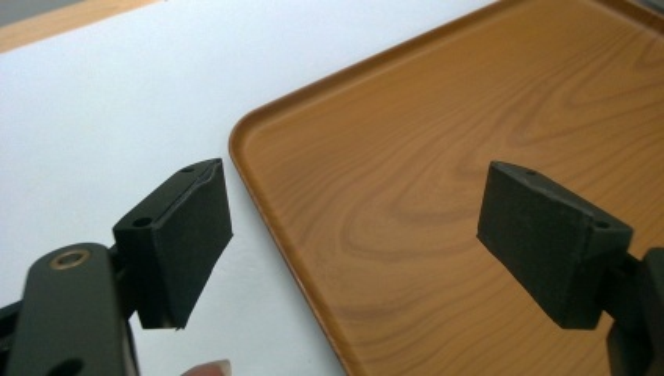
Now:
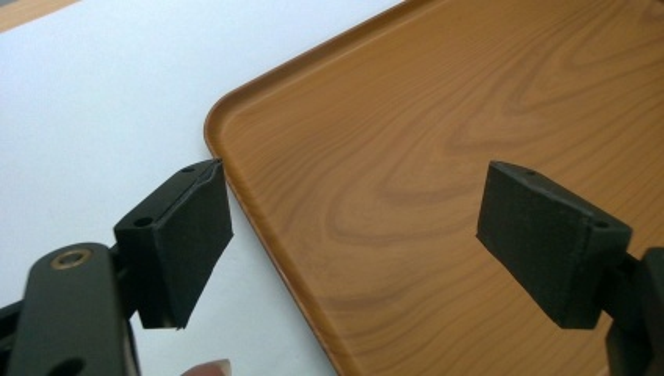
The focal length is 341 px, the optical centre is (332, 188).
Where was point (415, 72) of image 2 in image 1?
[427, 102]
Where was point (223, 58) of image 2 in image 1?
[247, 78]
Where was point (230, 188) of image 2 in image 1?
[252, 199]
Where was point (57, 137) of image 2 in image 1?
[87, 142]
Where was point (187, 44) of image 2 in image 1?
[213, 62]
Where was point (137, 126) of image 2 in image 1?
[164, 136]
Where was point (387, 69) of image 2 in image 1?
[401, 97]
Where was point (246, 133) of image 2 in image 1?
[268, 149]
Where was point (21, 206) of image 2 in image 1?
[51, 205]
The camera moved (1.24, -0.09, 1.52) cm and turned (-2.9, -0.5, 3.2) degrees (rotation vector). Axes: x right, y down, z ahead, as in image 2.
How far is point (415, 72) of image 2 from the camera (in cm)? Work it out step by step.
Same point in image 1: (427, 102)
Lens distortion: small
With the camera's turn undone = (427, 102) rotated by (2.9, 0.5, -3.2) degrees = (426, 78)
Disparity in x = 426 − 415 = 11 px
Pixels from centre = 426 − 332 = 94 px
Depth = (focal length × move right − pixels from centre × move ahead) ÷ disparity = (341 × 1.24 − 94 × 1.52) ÷ 11 = (422.84 − 142.88) ÷ 11 = 279.96 ÷ 11 = 25.5 cm
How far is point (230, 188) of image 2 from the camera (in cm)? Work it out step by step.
Same point in image 1: (252, 199)
Lens distortion: small
With the camera's turn undone = (252, 199) rotated by (2.9, 0.5, -3.2) degrees = (255, 186)
Disparity in x = 255 − 230 = 25 px
Pixels from centre = 255 − 332 = -77 px
Depth = (focal length × move right − pixels from centre × move ahead) ÷ disparity = (341 × 1.24 − (-77) × 1.52) ÷ 25 = (422.84 − (-117.04)) ÷ 25 = 539.88 ÷ 25 = 21.6 cm
